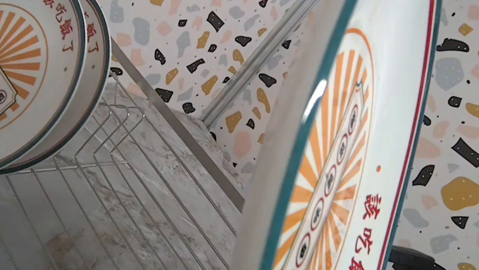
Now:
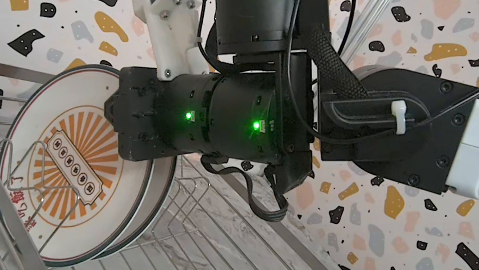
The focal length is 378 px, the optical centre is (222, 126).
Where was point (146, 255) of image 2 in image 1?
[64, 178]
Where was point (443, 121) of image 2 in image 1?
moved
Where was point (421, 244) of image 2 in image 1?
hidden
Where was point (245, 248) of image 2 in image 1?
[174, 185]
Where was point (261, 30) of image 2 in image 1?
moved
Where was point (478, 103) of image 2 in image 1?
moved
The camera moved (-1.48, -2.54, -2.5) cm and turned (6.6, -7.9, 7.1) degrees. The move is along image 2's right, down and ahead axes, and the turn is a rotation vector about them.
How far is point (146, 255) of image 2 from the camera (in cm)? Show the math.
Match in image 1: (64, 178)
Lens distortion: small, but non-square pixels can throw off triangulation
Depth by eye ≈ 46.5 cm
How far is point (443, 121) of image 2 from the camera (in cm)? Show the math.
Match in image 1: it moved, so can't triangulate
Depth by eye ≈ 20.3 cm
